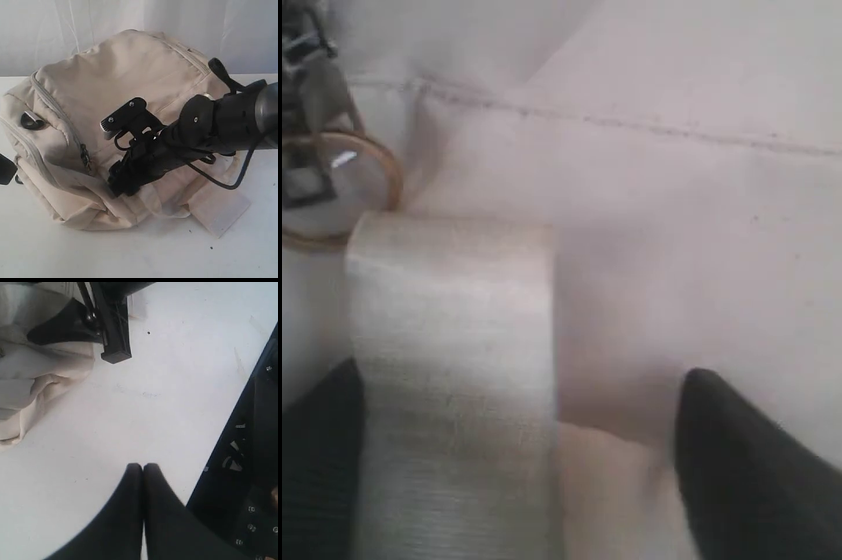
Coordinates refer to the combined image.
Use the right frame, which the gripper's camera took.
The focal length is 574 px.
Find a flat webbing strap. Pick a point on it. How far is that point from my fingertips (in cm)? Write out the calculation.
Where the fingertips would meet: at (529, 408), depth ≈ 12.0 cm
Flat webbing strap: at (454, 351), depth ≈ 10.7 cm
Forward = object depth - fingertip depth = 10.7 - 12.0 = -1.3 cm
Right of the fingertips ≈ -1.4 cm
Down from the fingertips ≈ -1.4 cm
Distance = sqrt(forward^2 + right^2 + down^2) = sqrt((-1.3)^2 + (-1.4)^2 + (-1.4)^2) = 2.4 cm
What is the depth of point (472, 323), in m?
0.106
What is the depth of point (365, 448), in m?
0.107
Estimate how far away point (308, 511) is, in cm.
8.6
